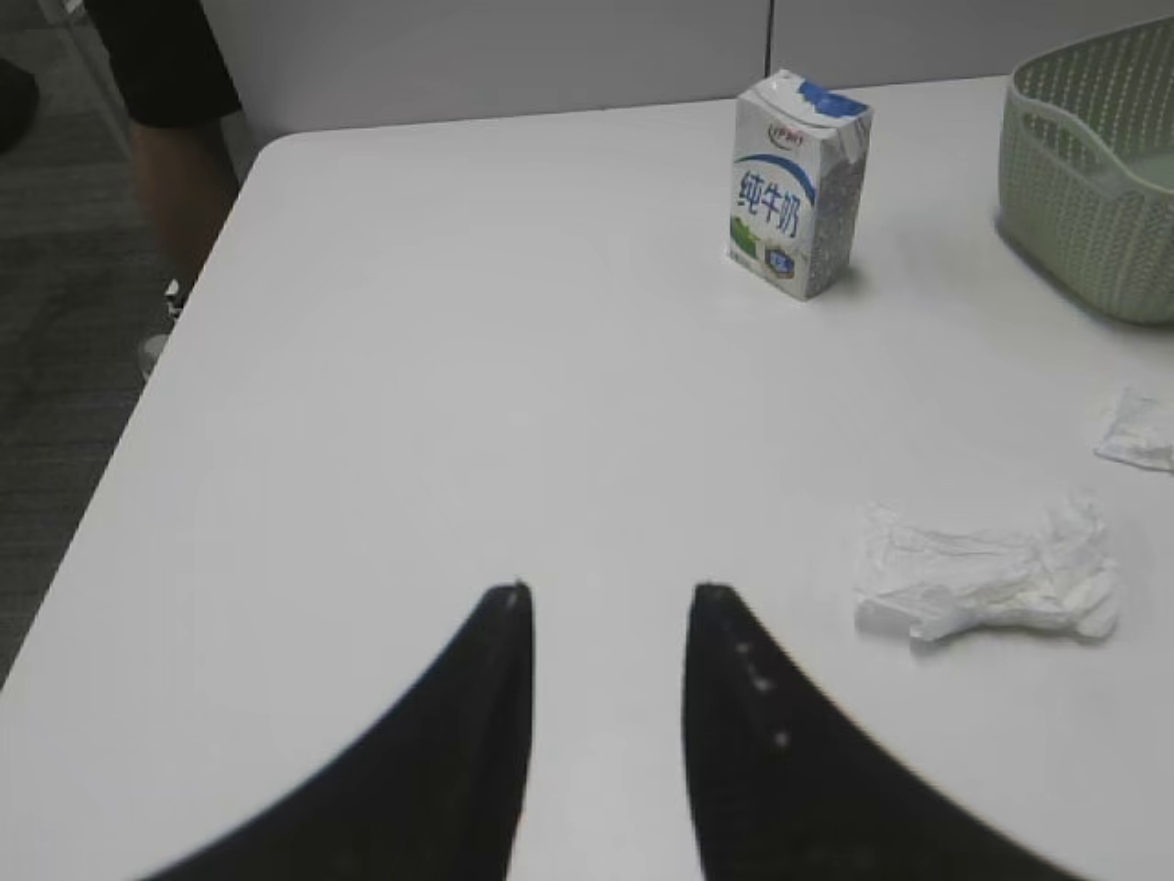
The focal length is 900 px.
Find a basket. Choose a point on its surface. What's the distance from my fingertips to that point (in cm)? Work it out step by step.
Where the fingertips would meet: at (609, 657), depth ≈ 12.0 cm
Basket: at (1086, 160), depth ≈ 45.9 cm
Ahead = object depth − fingertip depth = 45.9 − 12.0 = 33.9 cm
Right of the fingertips ≈ 24.7 cm
Down from the fingertips ≈ -16.0 cm
Distance = √(ahead² + right² + down²) = √(33.9² + 24.7² + (-16.0)²) = 44.9 cm
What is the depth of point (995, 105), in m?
0.638
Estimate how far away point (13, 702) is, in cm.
39.2
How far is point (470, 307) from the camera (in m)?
0.544
